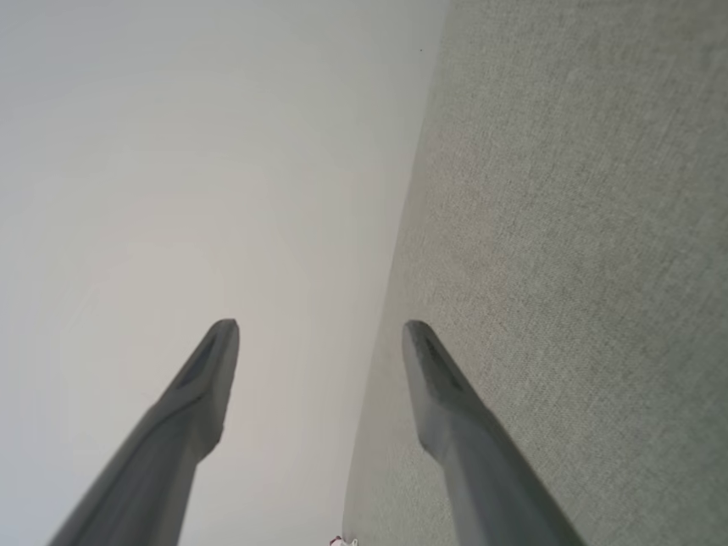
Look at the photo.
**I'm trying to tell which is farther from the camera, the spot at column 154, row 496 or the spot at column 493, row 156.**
spot at column 493, row 156

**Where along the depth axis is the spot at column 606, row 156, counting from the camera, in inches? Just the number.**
6.7

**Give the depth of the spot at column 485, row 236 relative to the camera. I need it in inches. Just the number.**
9.9

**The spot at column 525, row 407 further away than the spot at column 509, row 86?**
No.

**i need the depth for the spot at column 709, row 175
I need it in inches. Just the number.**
5.3

